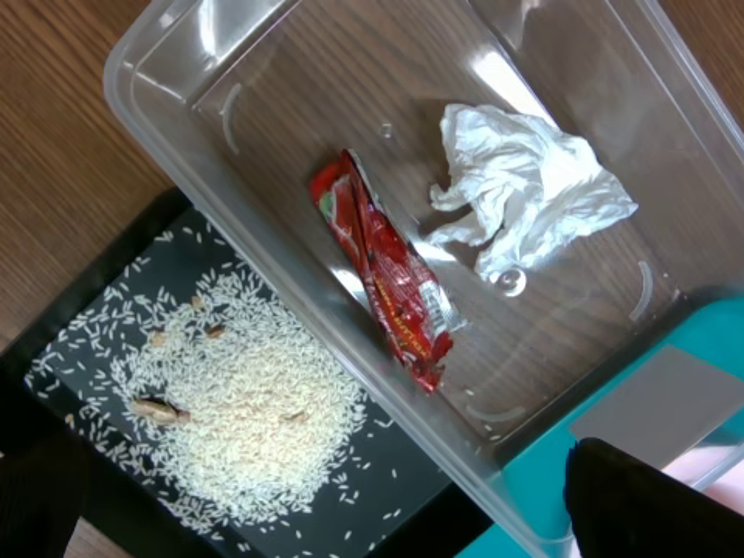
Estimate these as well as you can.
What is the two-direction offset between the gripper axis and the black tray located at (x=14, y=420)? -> Left 18.6 cm and down 13.2 cm
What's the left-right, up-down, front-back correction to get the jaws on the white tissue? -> Right 10.4 cm, up 0.2 cm and forward 16.9 cm
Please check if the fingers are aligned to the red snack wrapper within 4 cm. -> Nope
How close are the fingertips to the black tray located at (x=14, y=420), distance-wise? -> 27.6 cm
